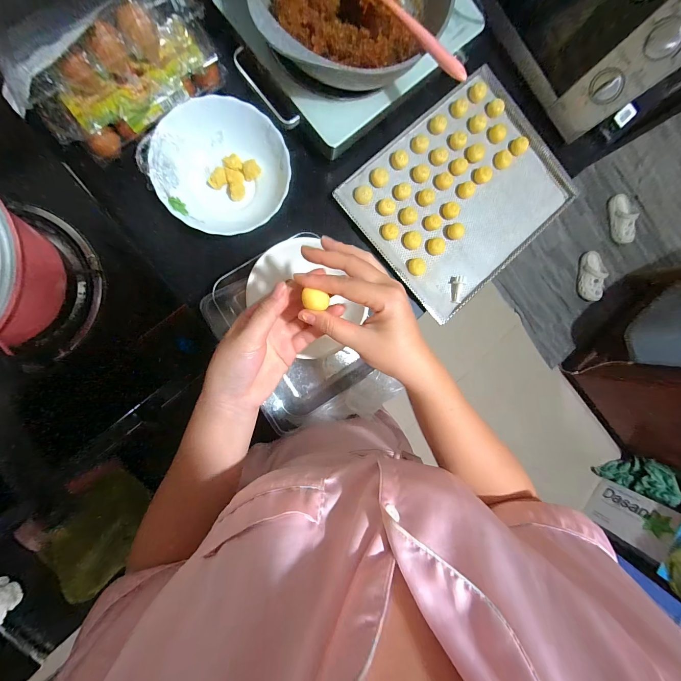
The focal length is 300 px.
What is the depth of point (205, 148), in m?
0.431
